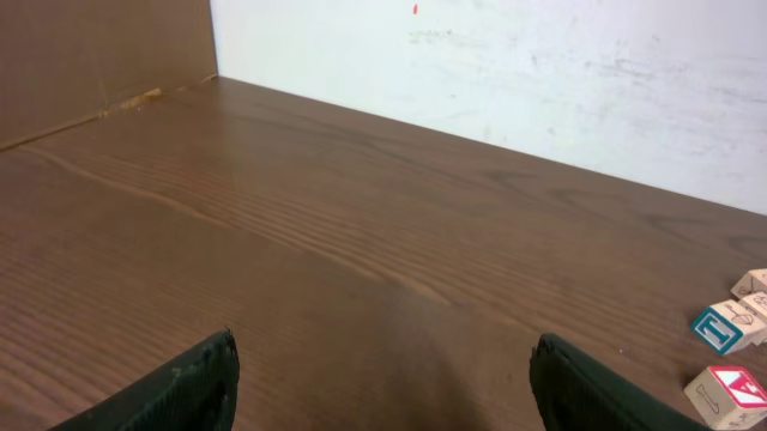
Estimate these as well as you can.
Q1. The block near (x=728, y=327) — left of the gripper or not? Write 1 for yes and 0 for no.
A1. 0

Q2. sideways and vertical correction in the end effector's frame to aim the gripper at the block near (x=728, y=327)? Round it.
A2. right: 28 cm, then down: 14 cm

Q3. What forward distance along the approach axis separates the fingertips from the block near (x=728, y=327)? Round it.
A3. about 17 cm

